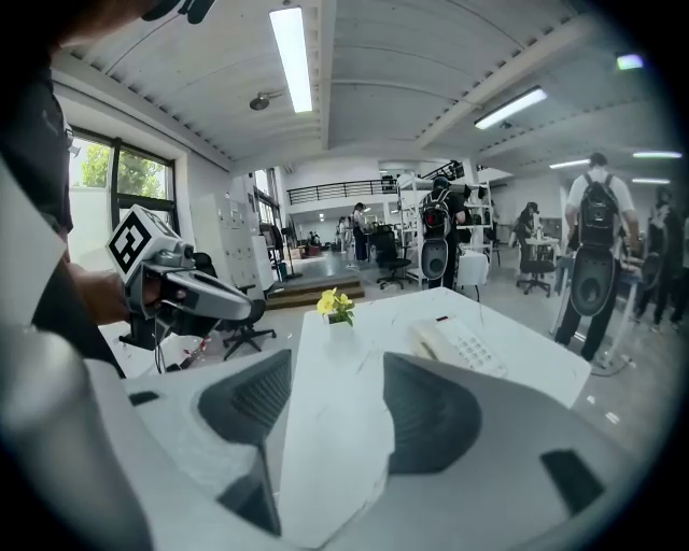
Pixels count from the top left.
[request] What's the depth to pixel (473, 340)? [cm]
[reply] About 30.1 centimetres.
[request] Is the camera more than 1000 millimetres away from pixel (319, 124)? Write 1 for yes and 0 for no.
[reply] 1
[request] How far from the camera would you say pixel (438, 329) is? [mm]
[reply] The depth is 339 millimetres.
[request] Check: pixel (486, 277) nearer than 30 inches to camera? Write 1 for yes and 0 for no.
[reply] 0
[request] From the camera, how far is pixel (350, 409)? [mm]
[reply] It's roughly 258 millimetres from the lens.
